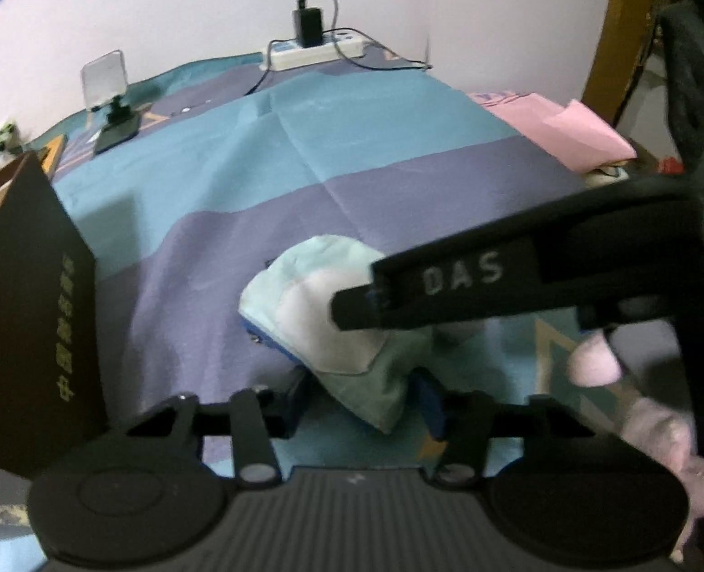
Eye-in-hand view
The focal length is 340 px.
- camera to the spot at (137, 536) distance pls
(1) 0.03 m
(2) 0.05 m
- (1) 0.03 m
- is the spot at (491, 31) further away than 0.5 m from cam
(1) No
(2) Yes
- (2) Yes
- Let me know the depth of the spot at (279, 377).
(1) 0.16 m
(2) 0.23 m
(3) 0.33 m
(4) 0.12 m
- (1) 0.16 m
- Let me check the distance from the spot at (137, 536) to the spot at (176, 96).
(1) 0.57 m
(2) 0.33 m
- (1) 0.57 m
- Is the spot at (319, 126) more remote from the camera than the spot at (397, 66)?
(1) Yes
(2) No
- (2) No
- How far off is the spot at (556, 142) from whoever took this picture?
(1) 0.68 m
(2) 0.44 m
(3) 0.18 m
(4) 0.28 m
- (2) 0.44 m
